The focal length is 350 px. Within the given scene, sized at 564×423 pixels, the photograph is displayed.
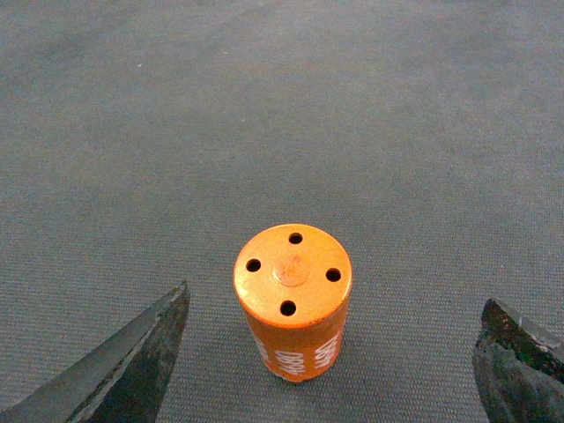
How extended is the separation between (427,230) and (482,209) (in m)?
0.05

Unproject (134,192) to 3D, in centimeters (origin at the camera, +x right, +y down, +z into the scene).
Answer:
(-12.3, -2.2, 28.2)

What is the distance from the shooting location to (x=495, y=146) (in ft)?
0.98

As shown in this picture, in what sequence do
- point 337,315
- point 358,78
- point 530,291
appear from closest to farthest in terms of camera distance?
point 337,315 → point 530,291 → point 358,78

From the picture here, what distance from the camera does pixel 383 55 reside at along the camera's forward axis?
0.42 meters

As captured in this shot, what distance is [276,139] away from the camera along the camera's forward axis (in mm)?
319

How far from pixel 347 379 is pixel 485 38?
46.0 centimetres

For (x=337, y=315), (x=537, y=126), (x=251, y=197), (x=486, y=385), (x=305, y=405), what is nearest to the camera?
(x=486, y=385)

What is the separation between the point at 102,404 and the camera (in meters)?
0.06

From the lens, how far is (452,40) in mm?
441

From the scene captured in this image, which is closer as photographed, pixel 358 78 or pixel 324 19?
pixel 358 78

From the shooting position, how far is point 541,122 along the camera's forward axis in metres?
0.32

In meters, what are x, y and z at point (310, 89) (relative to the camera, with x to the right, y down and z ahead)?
(0.023, -0.139, 0.377)

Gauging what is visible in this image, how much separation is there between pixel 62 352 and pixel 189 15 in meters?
0.52

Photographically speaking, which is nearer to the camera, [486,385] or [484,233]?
[486,385]

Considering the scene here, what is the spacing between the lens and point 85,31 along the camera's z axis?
1.698 feet

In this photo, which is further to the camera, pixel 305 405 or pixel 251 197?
pixel 251 197

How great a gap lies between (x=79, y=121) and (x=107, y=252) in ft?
0.61

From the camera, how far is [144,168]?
301mm

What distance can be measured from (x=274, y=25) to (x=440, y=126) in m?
0.30

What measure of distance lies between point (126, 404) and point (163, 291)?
158 mm

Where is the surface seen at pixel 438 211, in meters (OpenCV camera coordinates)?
(0.108, -0.006, 0.254)

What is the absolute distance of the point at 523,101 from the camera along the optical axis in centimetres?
34.4
